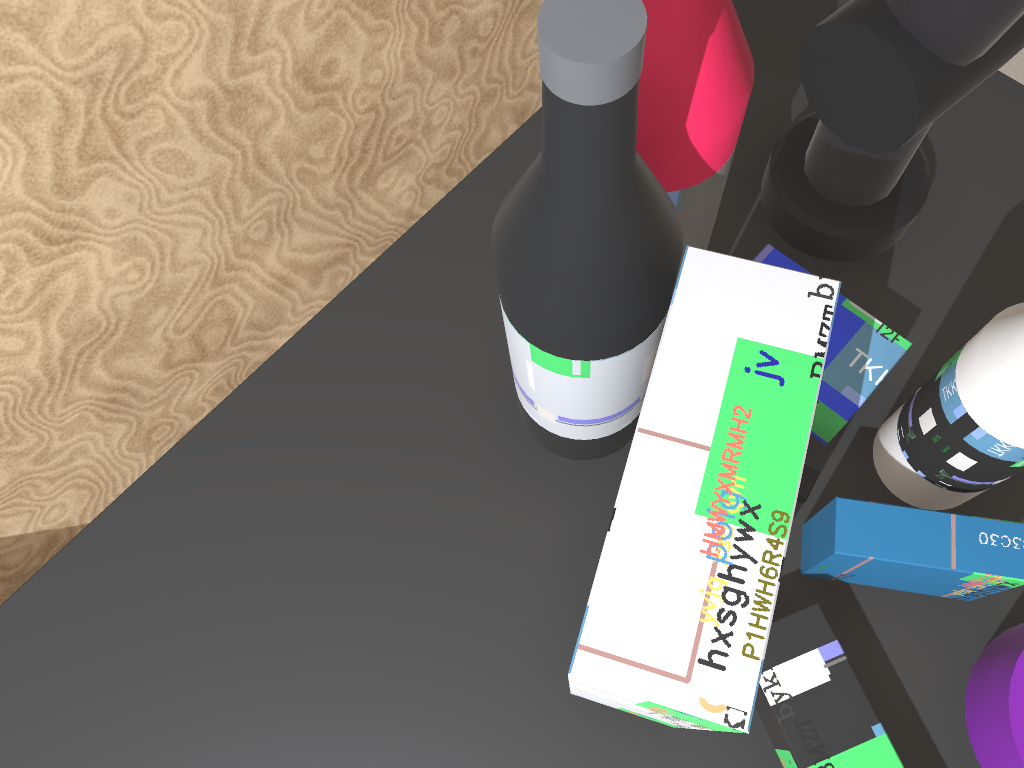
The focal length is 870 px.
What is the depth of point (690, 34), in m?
0.325
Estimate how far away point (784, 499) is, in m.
0.277
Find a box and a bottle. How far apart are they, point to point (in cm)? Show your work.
Box: pixel (708, 497), depth ~ 27.9 cm
Bottle: pixel (586, 238), depth ~ 30.2 cm
Offset across the image ~ 9.5 cm
Depth offset = 30.2 - 27.9 = 2.3 cm
Straight-line distance = sqrt(offset across the image**2 + depth offset**2) = sqrt(9.5**2 + 2.3**2) = 9.8 cm
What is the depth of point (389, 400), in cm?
52.5
